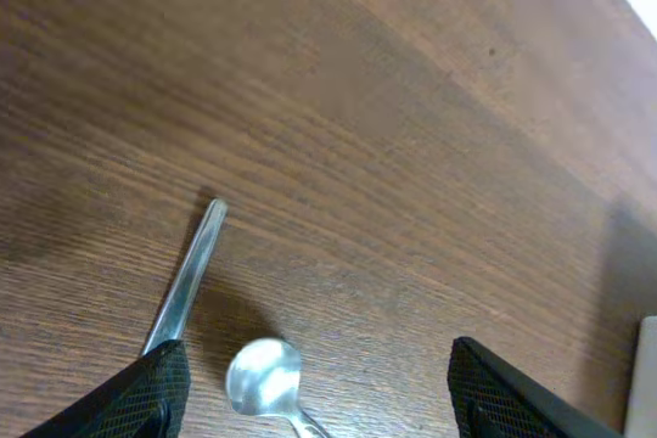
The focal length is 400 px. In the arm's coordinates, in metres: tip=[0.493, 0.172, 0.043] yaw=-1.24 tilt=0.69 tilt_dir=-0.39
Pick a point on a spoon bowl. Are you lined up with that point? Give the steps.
Spoon bowl: at (265, 377)
Where the gripper would land if lowered vertically: (248, 319)
Error right in the picture ≈ 0.005 m
Error up in the picture ≈ -0.020 m
Picture right, in the arm's axes = (cos(yaw), sin(yaw)) = (cos(-1.24), sin(-1.24)) = (0.325, -0.946)
Picture up, in the arm's axes = (-sin(yaw), cos(yaw)) = (0.946, 0.325)
Move = error right · picture right + error up · picture up = 0.005 · (0.325, -0.946) + (-0.020) · (0.946, 0.325) = (-0.017, -0.011) m
Target = tip + move = (0.493, 0.172) + (-0.017, -0.011) = (0.476, 0.161) m
Distance to move = √((-0.017)² + (-0.011)²) = 0.02025 m
Lined up (within 0.02 m)? 0.02025 ≥ 0.02, so no
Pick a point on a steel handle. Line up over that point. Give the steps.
Steel handle: at (190, 279)
Where the gripper would land if lowered vertically: (248, 319)
Error right in the picture ≈ -0.021 m
Error up in the picture ≈ 0.016 m
Picture right, in the arm's axes = (cos(yaw), sin(yaw)) = (cos(-1.24), sin(-1.24)) = (0.325, -0.946)
Picture up, in the arm's axes = (-sin(yaw), cos(yaw)) = (0.946, 0.325)
Move = error right · picture right + error up · picture up = -0.021 · (0.325, -0.946) + 0.016 · (0.946, 0.325) = (0.008, 0.025) m
Target = tip + move = (0.493, 0.172) + (0.008, 0.025) = (0.501, 0.197) m
Distance to move = √(0.008² + 0.025²) = 0.026 m
Already lined up (within 0.02 m)? 0.026 ≥ 0.02, so no
